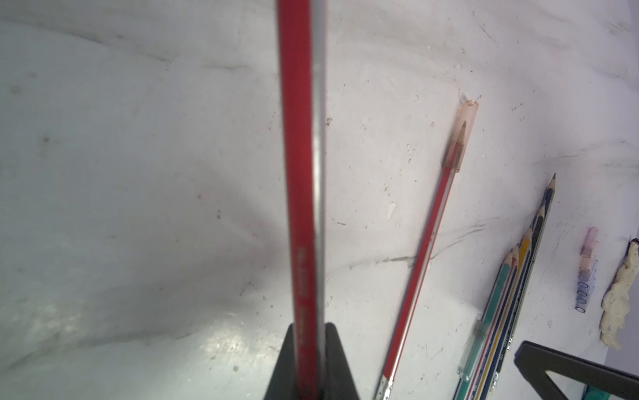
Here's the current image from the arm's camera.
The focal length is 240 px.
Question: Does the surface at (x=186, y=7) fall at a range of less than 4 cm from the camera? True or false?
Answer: false

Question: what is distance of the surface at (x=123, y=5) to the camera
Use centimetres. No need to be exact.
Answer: 8 cm

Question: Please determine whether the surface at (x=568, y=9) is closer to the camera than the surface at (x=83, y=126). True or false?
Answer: false

